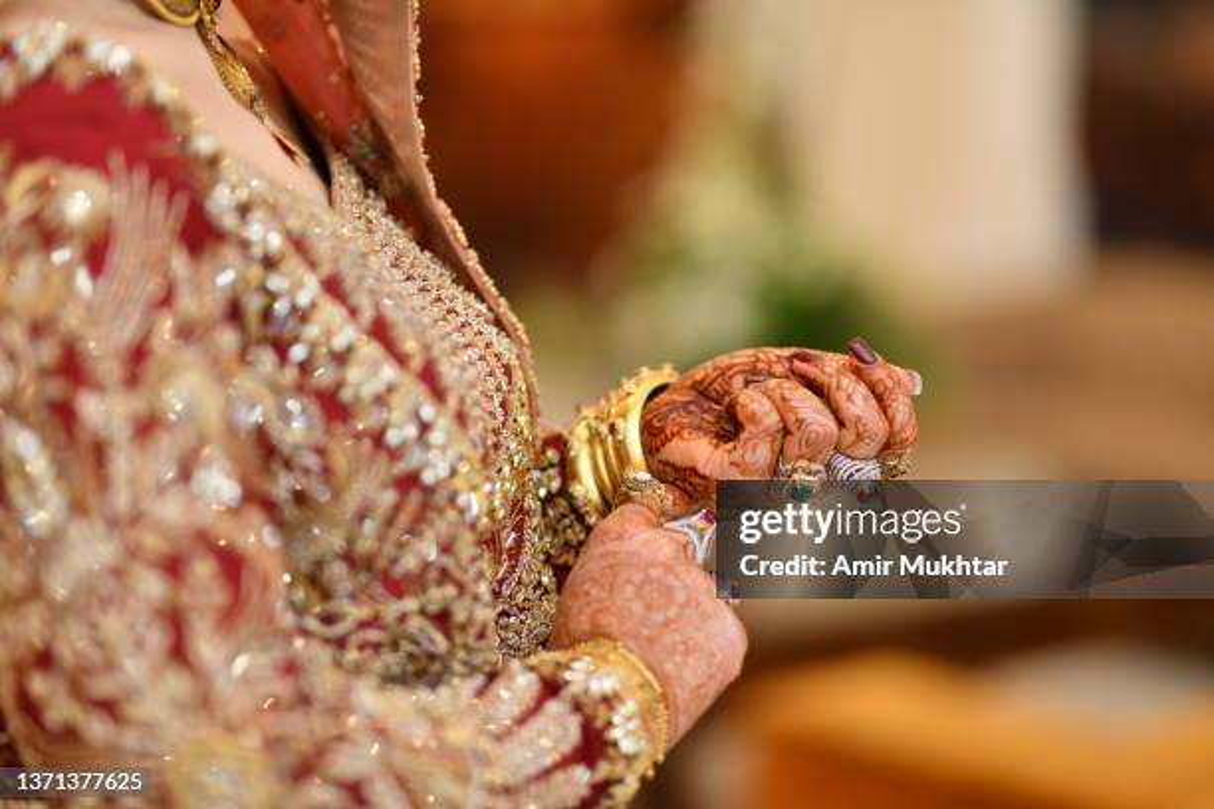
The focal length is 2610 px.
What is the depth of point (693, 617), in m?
0.880
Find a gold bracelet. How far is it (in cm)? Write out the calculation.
Location: (609, 443)
Opposite edges: (578, 510), (645, 369)
Size in pixels = sqrt((645 - 578)^2 + (510 - 369)^2) = 156 px
Real size: about 5.8 cm
Distance = focal length * real size / size in pixels = 2610 * 5.8 / 156 = 97.0 cm
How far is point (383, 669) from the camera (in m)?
0.848
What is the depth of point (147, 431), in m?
0.787
